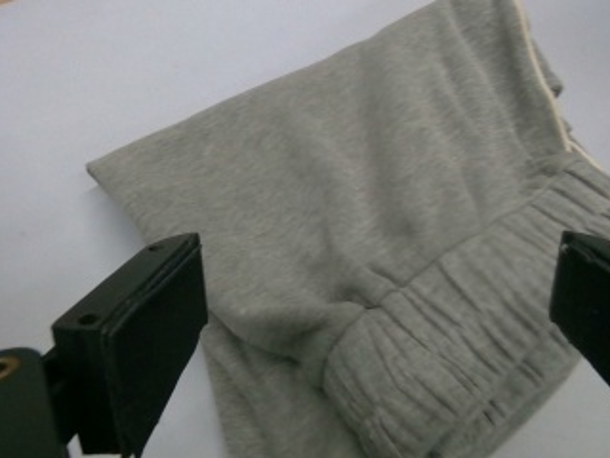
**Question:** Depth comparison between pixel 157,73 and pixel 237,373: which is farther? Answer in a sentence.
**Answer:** Ranking pixel 157,73 and pixel 237,373 by depth, the farther comes out as pixel 157,73.

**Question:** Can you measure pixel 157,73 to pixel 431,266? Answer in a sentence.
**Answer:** The distance separating pixel 157,73 and pixel 431,266 is roughly 18.8 centimeters.

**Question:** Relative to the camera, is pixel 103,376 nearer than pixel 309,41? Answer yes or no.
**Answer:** yes

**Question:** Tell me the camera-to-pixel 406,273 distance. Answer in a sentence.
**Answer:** Pixel 406,273 has a depth from the camera of 14.5 centimeters.

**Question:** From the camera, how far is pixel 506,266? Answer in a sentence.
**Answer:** The z-distance from the camera to pixel 506,266 is 14.1 centimeters.

